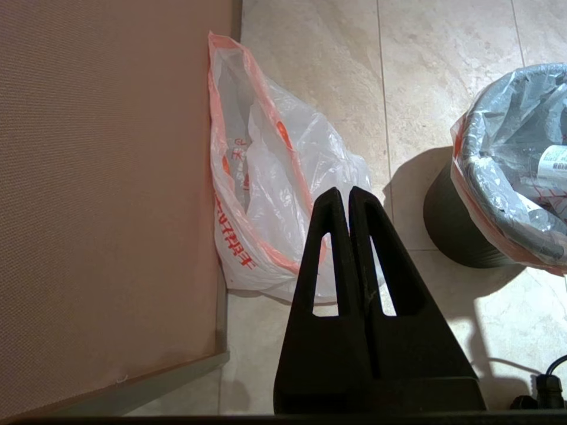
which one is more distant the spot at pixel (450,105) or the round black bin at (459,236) spot at pixel (450,105)
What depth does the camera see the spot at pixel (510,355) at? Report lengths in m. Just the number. 0.635
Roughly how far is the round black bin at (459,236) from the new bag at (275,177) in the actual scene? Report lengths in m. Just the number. 0.303
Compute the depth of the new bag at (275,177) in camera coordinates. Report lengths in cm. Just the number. 58.3
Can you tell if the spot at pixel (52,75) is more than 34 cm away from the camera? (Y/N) N.
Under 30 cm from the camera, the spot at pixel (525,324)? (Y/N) N.
